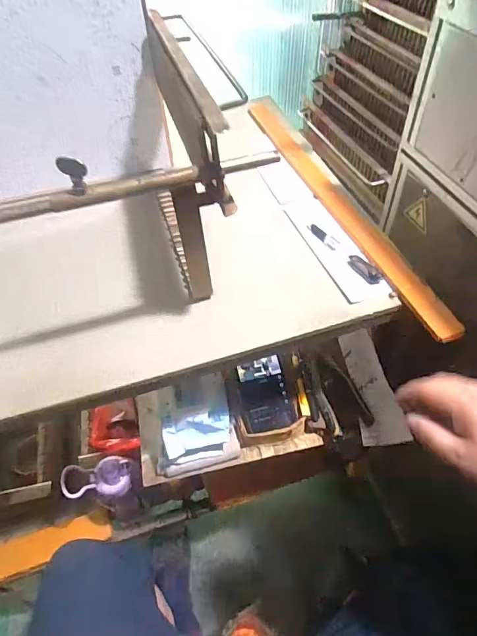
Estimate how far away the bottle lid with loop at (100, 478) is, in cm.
71.9
